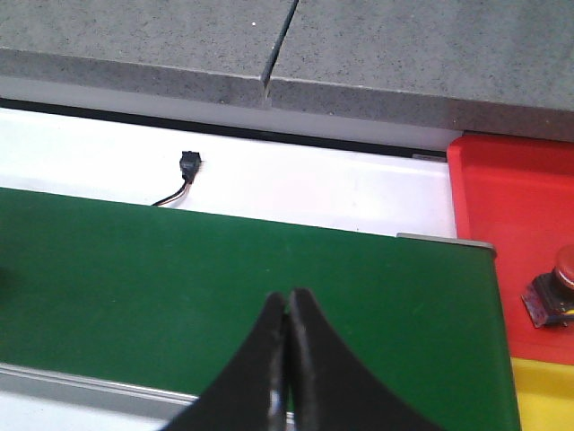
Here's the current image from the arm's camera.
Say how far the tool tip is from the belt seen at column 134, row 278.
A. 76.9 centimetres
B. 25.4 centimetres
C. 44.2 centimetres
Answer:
B.
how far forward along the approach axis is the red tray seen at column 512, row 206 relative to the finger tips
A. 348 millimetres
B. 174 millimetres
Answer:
A.
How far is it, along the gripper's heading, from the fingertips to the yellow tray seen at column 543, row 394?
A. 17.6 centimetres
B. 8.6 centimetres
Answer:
A.
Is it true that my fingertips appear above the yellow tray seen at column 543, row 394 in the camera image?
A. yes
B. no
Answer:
A.
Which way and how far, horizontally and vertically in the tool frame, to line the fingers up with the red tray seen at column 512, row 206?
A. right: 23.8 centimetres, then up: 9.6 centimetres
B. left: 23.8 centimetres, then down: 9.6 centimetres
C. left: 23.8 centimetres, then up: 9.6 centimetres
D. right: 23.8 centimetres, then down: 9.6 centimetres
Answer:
D.
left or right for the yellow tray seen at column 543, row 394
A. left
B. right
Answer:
B.
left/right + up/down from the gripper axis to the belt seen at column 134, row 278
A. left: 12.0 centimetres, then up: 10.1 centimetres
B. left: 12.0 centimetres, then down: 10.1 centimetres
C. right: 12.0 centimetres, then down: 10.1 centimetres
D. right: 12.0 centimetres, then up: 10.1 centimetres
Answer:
B.
